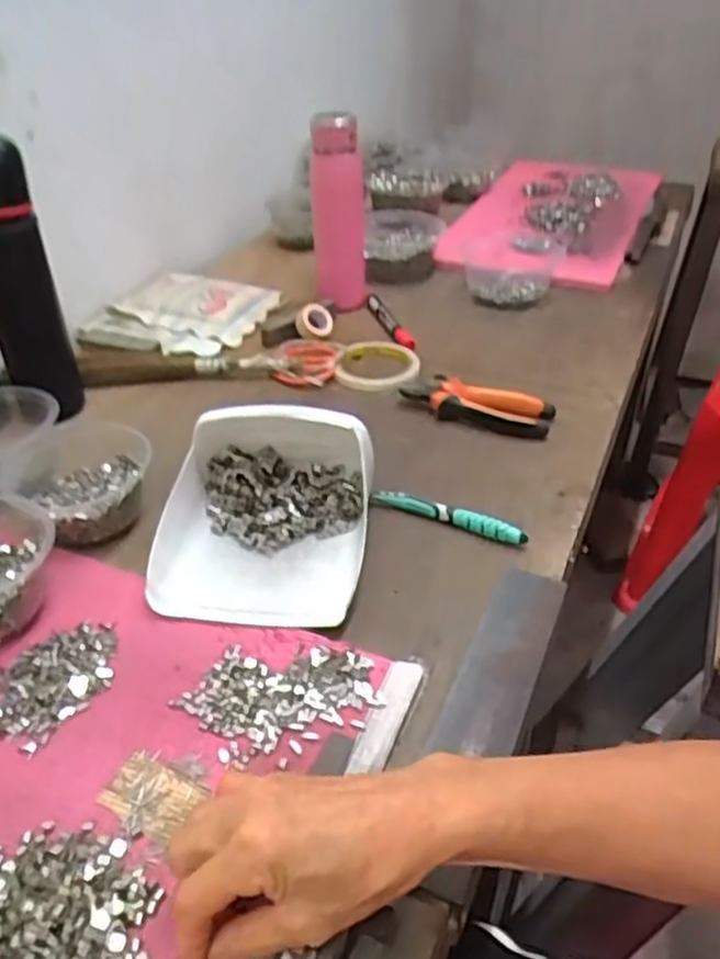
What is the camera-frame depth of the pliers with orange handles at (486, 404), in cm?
76.0
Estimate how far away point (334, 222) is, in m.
0.901
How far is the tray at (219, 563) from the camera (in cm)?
57.3
